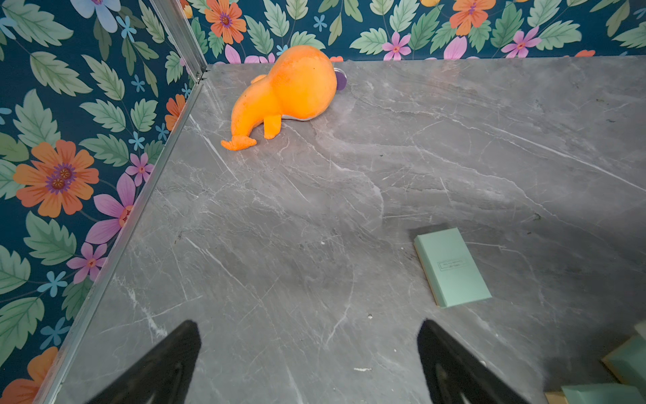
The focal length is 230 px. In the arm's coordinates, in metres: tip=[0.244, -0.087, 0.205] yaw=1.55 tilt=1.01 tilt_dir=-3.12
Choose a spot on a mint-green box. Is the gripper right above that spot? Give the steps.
Mint-green box: pixel (454, 276)
Where the gripper would land: (323, 341)
Gap right in the picture ≈ 0.154 m
Gap up in the picture ≈ 0.060 m
Picture right, in the arm's axes = (cos(yaw), sin(yaw)) = (cos(1.55), sin(1.55)) = (0.021, 1.000)
Picture up, in the arm's axes = (-sin(yaw), cos(yaw)) = (-1.000, 0.021)
Move = gap right * picture right + gap up * picture up = 0.154 * (0.021, 1.000) + 0.060 * (-1.000, 0.021) = (-0.057, 0.155) m
Goal = tip + move = (0.244, -0.087) + (-0.057, 0.155) = (0.187, 0.068) m
Length of the move = sqrt((-0.057)^2 + 0.155^2) = 0.165 m
Lined up (within 0.02 m)? 0.165 >= 0.02, so no
